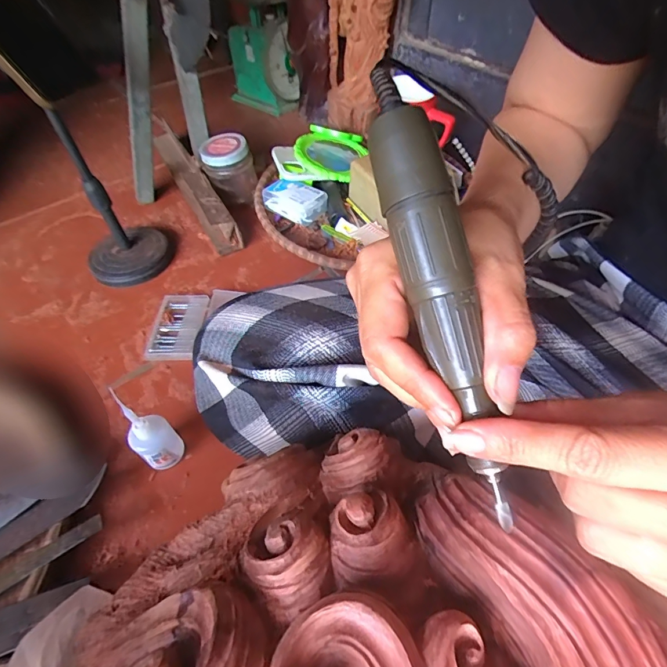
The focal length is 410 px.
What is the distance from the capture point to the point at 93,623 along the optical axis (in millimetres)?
173

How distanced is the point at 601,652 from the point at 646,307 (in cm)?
25.7

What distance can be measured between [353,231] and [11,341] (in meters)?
0.457

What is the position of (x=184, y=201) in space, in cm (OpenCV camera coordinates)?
(-24.2, -21.4, 65.9)

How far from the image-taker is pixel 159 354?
0.472m

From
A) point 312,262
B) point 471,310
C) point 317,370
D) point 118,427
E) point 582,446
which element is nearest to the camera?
point 582,446

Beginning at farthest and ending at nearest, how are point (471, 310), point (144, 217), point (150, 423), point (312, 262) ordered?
point (144, 217) > point (312, 262) > point (150, 423) > point (471, 310)

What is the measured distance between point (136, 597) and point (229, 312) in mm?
189

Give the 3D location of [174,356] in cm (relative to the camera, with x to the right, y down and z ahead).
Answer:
(-18.5, 2.7, 47.3)

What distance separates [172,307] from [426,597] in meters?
0.451

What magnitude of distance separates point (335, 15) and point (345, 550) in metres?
0.736

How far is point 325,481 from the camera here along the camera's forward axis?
0.702ft

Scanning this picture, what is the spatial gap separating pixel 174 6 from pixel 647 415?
577mm

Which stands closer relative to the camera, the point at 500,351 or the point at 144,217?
the point at 500,351

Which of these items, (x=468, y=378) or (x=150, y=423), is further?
(x=150, y=423)

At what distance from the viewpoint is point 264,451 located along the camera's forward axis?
0.305 meters

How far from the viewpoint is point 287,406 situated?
28.0cm

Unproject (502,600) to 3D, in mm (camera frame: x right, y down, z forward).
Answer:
(63, 99, 151)

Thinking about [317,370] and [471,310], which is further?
[317,370]

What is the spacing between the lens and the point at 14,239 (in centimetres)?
58.8

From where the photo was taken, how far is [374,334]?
16.3 cm

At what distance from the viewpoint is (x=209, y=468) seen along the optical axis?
1.285ft

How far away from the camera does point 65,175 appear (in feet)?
2.239
